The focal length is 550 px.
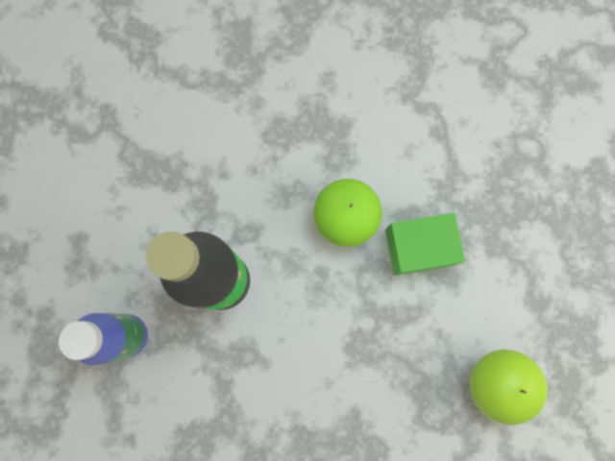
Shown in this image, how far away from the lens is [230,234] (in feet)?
1.899

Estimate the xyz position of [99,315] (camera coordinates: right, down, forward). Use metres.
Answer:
(-0.179, 0.073, 0.474)

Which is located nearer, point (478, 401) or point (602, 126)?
point (478, 401)

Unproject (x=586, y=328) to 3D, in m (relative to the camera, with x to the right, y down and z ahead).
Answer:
(0.288, 0.102, 0.569)

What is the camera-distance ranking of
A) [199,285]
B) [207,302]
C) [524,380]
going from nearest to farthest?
[199,285], [207,302], [524,380]

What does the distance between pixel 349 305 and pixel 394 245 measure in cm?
8.0

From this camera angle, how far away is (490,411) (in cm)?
50.8

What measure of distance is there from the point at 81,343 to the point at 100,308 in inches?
5.15

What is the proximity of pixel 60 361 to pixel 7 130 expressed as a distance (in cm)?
25.4

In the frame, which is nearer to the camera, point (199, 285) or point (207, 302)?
point (199, 285)

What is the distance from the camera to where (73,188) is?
22.99 inches

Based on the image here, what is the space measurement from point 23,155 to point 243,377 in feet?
1.090

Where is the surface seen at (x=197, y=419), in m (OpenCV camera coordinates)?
(-0.109, 0.188, 0.549)

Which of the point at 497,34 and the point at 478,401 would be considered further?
the point at 497,34

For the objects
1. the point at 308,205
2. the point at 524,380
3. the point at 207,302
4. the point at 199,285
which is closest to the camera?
the point at 199,285

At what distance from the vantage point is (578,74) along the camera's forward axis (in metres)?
0.614

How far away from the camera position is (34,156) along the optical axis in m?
0.589

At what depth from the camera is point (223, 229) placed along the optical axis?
580mm

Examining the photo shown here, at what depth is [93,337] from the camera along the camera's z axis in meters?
0.439

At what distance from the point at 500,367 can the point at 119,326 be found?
1.129 ft

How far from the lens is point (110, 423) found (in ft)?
1.794

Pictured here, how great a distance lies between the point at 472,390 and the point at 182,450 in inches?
11.35

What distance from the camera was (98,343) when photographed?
1.453 ft
